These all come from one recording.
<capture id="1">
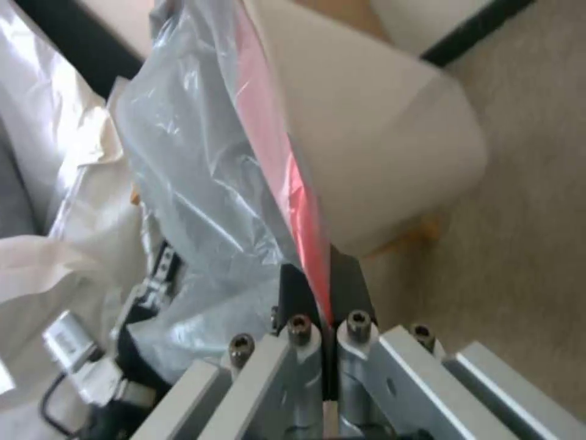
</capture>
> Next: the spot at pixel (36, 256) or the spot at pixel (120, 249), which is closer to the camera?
the spot at pixel (36, 256)
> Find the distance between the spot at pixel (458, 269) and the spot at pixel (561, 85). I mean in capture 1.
11.5 inches
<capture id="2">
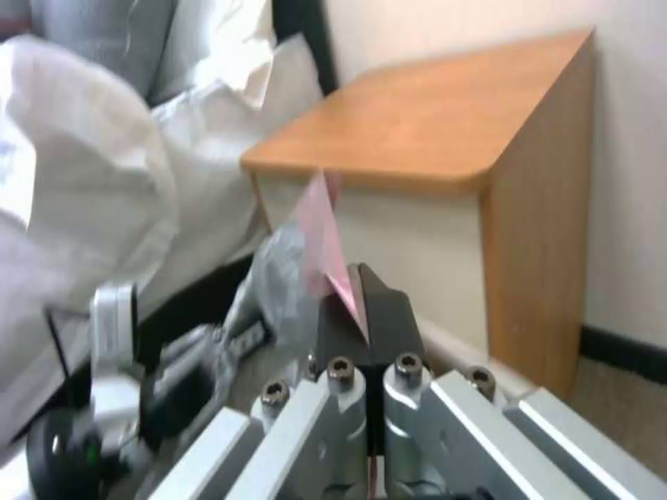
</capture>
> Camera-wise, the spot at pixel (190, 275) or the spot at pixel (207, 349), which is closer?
the spot at pixel (207, 349)
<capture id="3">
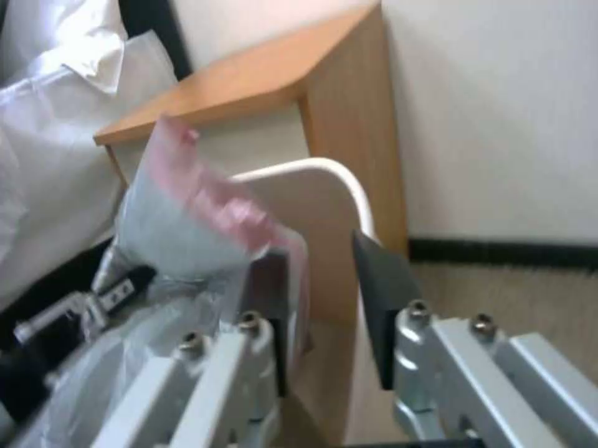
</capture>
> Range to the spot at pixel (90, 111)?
21.4 inches
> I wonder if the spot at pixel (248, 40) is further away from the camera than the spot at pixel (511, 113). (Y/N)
Y
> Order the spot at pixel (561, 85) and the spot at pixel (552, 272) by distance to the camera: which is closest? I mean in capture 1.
the spot at pixel (552, 272)
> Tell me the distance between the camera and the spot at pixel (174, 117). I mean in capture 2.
21.1 inches
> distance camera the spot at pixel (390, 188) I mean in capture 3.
22.8 inches
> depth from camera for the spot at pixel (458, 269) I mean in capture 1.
20.8 inches
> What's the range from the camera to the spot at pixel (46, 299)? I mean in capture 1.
16.0 inches
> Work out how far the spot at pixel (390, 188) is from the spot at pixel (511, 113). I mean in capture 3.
8.6 inches
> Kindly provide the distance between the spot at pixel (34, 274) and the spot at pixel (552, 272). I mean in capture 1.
28.8 inches
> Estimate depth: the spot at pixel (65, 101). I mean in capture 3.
20.3 inches
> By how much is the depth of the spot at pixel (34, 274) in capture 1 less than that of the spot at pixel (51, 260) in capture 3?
3.3 inches
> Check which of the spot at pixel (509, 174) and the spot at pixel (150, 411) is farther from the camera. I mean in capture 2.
the spot at pixel (509, 174)
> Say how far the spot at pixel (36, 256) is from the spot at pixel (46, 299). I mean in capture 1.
1.9 inches
